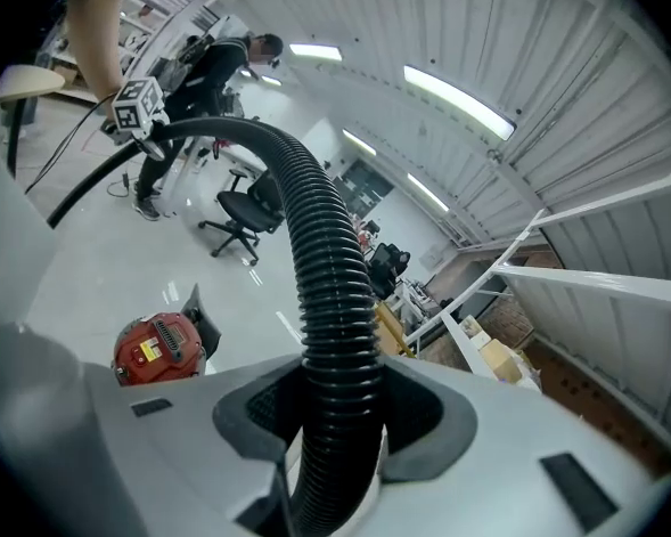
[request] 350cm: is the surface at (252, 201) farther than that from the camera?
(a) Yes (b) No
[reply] (b) No
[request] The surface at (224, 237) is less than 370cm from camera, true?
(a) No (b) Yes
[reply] (b) Yes
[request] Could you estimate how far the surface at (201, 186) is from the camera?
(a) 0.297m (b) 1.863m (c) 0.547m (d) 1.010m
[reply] (b) 1.863m
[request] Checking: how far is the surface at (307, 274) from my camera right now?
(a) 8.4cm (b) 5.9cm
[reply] (a) 8.4cm
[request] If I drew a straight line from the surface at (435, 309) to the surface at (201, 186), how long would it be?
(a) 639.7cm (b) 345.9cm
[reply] (b) 345.9cm
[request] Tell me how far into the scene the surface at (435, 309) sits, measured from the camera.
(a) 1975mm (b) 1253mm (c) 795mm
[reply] (a) 1975mm
